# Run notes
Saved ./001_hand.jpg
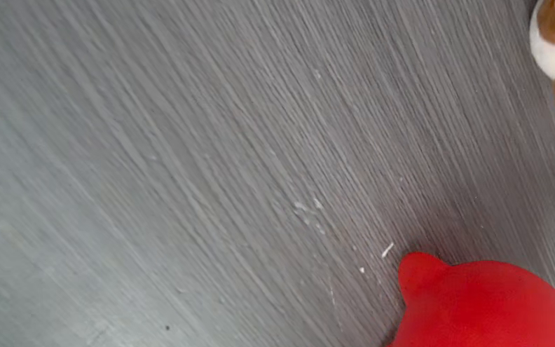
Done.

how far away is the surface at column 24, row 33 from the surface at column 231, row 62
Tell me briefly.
Estimated: 7.7 cm.
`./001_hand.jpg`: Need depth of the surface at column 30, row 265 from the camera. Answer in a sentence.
The surface at column 30, row 265 sits about 24.0 cm away.
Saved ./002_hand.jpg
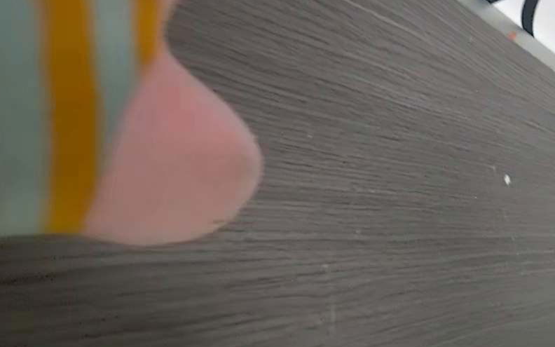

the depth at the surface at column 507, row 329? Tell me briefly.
Looks like 29.2 cm.
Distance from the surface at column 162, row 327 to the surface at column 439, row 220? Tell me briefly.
Somewhere around 16.1 cm.
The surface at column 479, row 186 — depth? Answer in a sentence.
Its depth is about 29.2 cm.
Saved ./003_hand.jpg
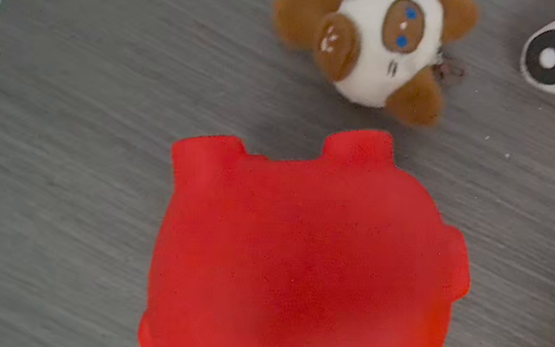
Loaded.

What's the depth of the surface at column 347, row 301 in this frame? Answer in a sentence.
It's about 15.3 cm away.
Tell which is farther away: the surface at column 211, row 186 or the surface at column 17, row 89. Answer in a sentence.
The surface at column 17, row 89 is more distant.
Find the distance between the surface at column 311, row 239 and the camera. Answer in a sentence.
The camera is 15.8 cm from the surface at column 311, row 239.
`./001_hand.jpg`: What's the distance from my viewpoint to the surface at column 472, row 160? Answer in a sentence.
Its depth is about 25.8 cm.
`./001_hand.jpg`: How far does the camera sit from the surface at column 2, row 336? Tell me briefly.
Close to 24.5 cm.
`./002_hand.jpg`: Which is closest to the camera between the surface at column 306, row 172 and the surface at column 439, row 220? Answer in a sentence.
That's the surface at column 306, row 172.
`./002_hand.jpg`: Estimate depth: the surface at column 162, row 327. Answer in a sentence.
It's 16.6 cm away.
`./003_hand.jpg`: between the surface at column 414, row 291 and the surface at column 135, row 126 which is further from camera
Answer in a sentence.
I'd go with the surface at column 135, row 126.
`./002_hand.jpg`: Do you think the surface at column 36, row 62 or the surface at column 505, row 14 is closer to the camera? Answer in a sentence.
The nearer one is the surface at column 36, row 62.
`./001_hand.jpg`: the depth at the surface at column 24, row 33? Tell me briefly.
Depth: 21.9 cm.
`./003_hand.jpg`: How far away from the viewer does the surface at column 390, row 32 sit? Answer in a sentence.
That's 23.8 cm.
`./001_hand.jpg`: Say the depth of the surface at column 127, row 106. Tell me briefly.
Somewhere near 23.0 cm.
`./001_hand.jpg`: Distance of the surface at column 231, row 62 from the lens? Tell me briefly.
Approximately 23.0 cm.
